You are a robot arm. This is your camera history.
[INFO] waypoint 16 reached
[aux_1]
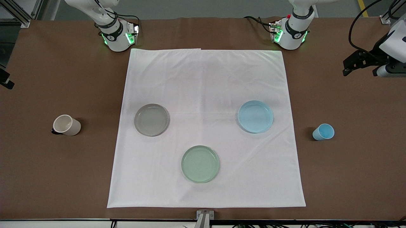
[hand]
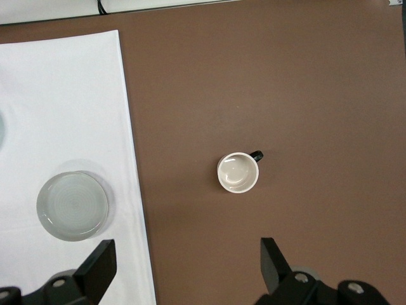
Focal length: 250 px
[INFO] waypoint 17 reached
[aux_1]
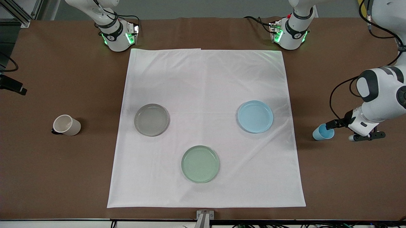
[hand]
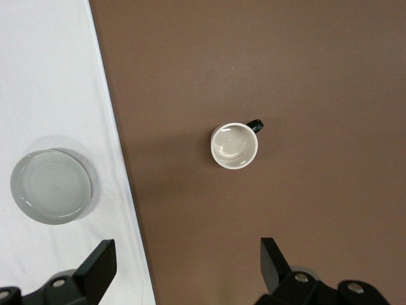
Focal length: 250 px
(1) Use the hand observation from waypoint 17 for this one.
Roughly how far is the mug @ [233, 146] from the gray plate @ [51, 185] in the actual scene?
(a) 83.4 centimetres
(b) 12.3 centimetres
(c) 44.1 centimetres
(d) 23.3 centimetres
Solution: c
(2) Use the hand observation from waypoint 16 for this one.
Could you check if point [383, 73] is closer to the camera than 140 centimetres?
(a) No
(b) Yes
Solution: b
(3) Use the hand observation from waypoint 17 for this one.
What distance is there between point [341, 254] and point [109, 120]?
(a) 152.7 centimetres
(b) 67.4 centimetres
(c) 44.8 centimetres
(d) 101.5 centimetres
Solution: b
